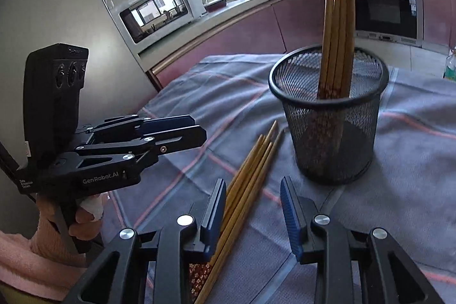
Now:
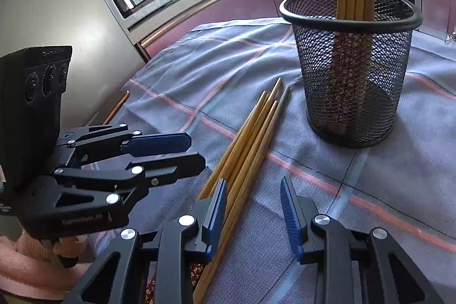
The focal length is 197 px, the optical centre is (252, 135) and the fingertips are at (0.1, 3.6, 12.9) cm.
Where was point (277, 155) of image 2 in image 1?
[268, 190]
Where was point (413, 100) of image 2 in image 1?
[392, 139]
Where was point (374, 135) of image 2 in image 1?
[349, 175]
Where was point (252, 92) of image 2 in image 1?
[252, 133]
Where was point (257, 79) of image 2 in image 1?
[257, 120]
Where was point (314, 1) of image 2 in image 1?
[302, 61]
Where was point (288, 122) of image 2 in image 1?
[279, 162]
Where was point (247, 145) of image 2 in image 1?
[245, 180]
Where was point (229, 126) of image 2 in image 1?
[231, 163]
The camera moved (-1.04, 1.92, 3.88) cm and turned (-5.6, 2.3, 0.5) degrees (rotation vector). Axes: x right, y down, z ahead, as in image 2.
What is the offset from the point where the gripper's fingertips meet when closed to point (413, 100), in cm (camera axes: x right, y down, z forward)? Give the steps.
Match in image 1: (392, 139)
Lens distortion: too large to triangulate
Depth ~ 13.8 cm
Right of the camera ~ 15.4 cm
Down from the camera ~ -3.4 cm
Offset = (right, down, depth) - fingertips = (15.4, -3.4, 13.8) - (0.1, 3.6, 12.9) = (15.3, -7.0, 0.9) cm
If I closed now, would that point be between the fingertips? no
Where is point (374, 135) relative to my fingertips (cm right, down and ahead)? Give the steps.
Match in image 1: (349, 175)
Lens distortion: too large to triangulate
Depth ~ 12.6 cm
Right of the camera ~ 9.1 cm
Down from the camera ~ 0.0 cm
Offset = (right, down, depth) - fingertips = (9.1, 0.0, 12.6) - (0.1, 3.6, 12.9) = (9.0, -3.6, -0.3) cm
If I closed now, would that point be between the fingertips? no
